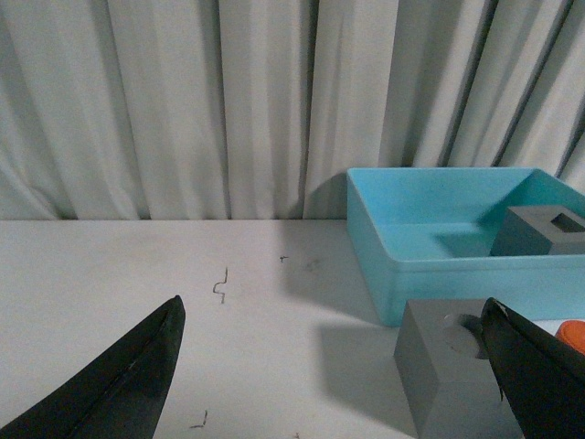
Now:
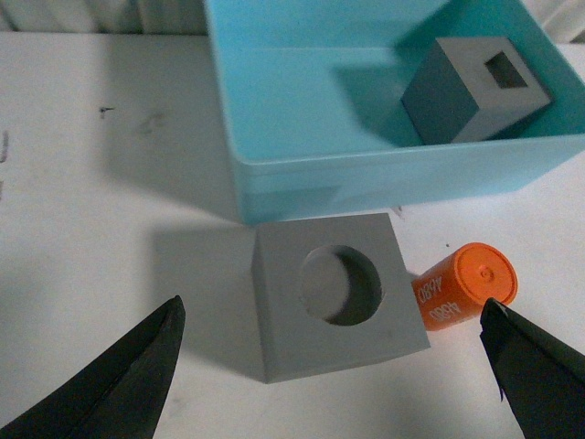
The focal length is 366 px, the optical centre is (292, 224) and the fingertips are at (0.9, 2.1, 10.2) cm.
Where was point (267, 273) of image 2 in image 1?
[419, 325]
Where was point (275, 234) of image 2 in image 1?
[420, 305]
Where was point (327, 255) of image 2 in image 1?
[459, 326]
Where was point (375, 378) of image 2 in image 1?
out of view
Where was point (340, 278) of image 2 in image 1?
[471, 340]
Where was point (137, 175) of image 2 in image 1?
[306, 293]
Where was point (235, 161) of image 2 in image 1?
[390, 260]
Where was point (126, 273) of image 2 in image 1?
[304, 351]
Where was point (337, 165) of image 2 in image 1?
[457, 268]
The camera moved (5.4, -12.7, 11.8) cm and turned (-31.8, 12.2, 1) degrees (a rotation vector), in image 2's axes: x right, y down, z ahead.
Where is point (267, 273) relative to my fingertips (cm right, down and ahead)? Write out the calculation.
Match in image 1: (419, 325)
Lens distortion: small
Corrected for the turn = (419, 325) rotated by (31.8, -12.2, -1) degrees = (335, 114)
Shift in y = 114 − 273 = -159 px
Pixels from centre = 114 − 224 = -110 px
Depth = (focal length × move down − pixels from centre × move ahead) ÷ shift = (366 × (-12.7) − (-110) × 11.8) ÷ (-159) = (-4648.2 − (-1298)) ÷ (-159) = -3350.2 ÷ (-159) = 21.1 cm
Right of the camera = (x − centre x) × depth ÷ focal length = (267 − 292) × 21.1 ÷ 366 = -1.4 cm
Down from the camera = (y − centre y) × depth ÷ focal length = (273 − 224) × 21.1 ÷ 366 = 2.8 cm
From the fingertips = (right, down, depth) − fingertips = (-1.4, 2.8, 21.1) − (0.9, 2.1, 10.2) = (-2.3, 0.7, 10.9) cm
Would closing now pinch that exact spot? no
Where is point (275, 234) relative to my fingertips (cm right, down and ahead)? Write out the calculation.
Match in image 1: (420, 305)
Lens distortion: small
Corrected for the turn = (420, 305) rotated by (31.8, -12.2, -1) degrees = (338, 94)
Shift in y = 94 − 234 = -140 px
Pixels from centre = 94 − 224 = -130 px
Depth = (focal length × move down − pixels from centre × move ahead) ÷ shift = (366 × (-12.7) − (-130) × 11.8) ÷ (-140) = (-4648.2 − (-1534)) ÷ (-140) = -3114.2 ÷ (-140) = 22.2 cm
Right of the camera = (x − centre x) × depth ÷ focal length = (275 − 292) × 22.2 ÷ 366 = -1.0 cm
Down from the camera = (y − centre y) × depth ÷ focal length = (234 − 224) × 22.2 ÷ 366 = 0.6 cm
From the fingertips = (right, down, depth) − fingertips = (-1.0, 0.6, 22.2) − (0.9, 2.1, 10.2) = (-1.9, -1.5, 12.0) cm
Would closing now pinch that exact spot? no
